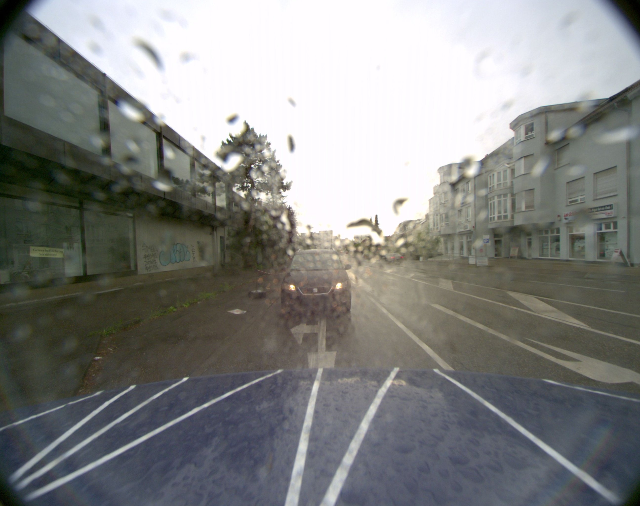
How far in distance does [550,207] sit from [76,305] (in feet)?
91.7

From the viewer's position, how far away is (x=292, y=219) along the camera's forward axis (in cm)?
2964

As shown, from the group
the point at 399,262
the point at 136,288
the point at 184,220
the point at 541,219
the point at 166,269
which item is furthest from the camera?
the point at 399,262

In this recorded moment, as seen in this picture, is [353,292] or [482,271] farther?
[482,271]

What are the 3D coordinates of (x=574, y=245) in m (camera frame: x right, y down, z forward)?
(18.50, -0.76, 16.42)

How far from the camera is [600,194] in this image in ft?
46.8

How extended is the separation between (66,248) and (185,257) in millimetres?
6354

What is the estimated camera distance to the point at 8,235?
238 inches

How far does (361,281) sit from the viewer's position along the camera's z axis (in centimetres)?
1263

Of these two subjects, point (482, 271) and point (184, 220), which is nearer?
point (184, 220)

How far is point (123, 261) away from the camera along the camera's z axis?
11.2 m

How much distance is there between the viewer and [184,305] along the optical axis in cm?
697

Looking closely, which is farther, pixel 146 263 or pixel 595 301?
pixel 146 263

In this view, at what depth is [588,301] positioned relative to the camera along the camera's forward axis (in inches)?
257

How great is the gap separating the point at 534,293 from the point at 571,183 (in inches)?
597

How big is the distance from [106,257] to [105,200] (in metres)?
4.12

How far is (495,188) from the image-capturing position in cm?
2144

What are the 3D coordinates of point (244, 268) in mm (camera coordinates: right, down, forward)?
(-6549, 1121, 19277)

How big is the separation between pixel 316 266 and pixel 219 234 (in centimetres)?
1236

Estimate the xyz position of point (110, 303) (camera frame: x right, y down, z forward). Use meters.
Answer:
(-6.59, 1.49, 7.02)

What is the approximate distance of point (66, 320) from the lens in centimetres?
533

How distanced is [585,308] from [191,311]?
10687 mm

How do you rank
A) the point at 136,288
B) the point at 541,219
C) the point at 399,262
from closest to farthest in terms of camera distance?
the point at 136,288
the point at 541,219
the point at 399,262
